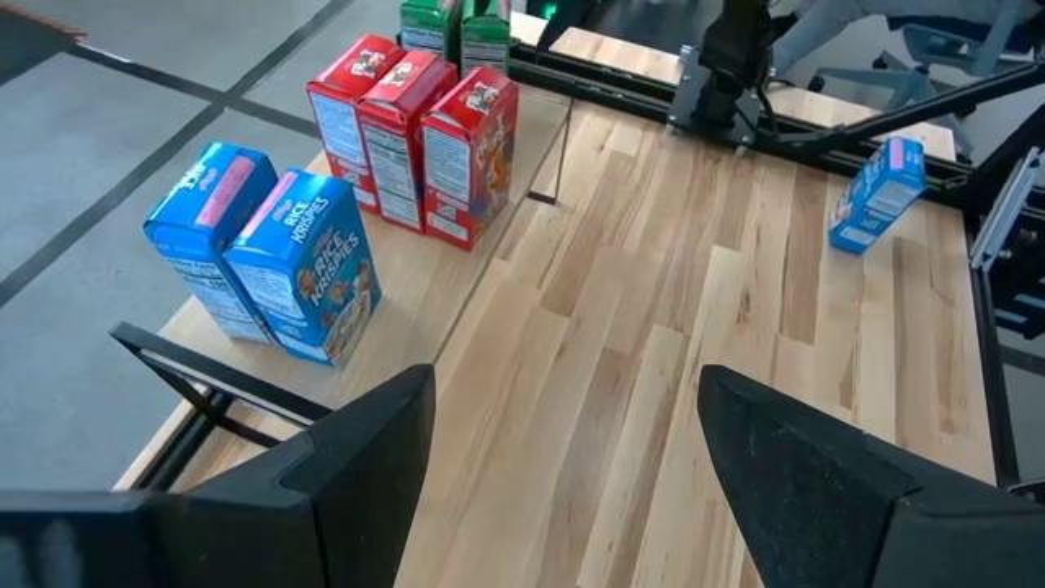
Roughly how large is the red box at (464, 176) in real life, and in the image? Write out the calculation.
Real size ≈ 13.5 cm
Endpoints: (458, 245), (474, 71)
Size in pixels = √((474 − 458)² + (245 − 71)²) = 175 px
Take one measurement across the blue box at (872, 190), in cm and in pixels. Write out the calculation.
Real size ≈ 6.8 cm
Endpoints: (857, 177), (900, 215)
Size in pixels = √((900 − 857)² + (215 − 177)²) = 57 px
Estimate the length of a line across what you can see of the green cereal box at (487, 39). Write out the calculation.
Real size ≈ 3.7 cm
Endpoints: (462, 39), (508, 39)
Size in pixels = 508 − 462 = 46 px
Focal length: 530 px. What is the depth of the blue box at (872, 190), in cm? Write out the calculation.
Depth = focal length × real size / size in pixels = 530 × 6.8 / 57 = 63.2 cm
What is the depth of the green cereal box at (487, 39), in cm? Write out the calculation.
Depth = focal length × real size / size in pixels = 530 × 3.7 / 46 = 42.6 cm
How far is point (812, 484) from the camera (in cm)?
7.1
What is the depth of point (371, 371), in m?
0.382
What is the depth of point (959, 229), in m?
0.710
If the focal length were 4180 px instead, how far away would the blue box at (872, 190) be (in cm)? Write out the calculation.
Depth = focal length × real size / size in pixels = 4180 × 6.8 / 57 = 498.7 cm
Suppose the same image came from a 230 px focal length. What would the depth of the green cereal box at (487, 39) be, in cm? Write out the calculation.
Depth = focal length × real size / size in pixels = 230 × 3.7 / 46 = 18.5 cm
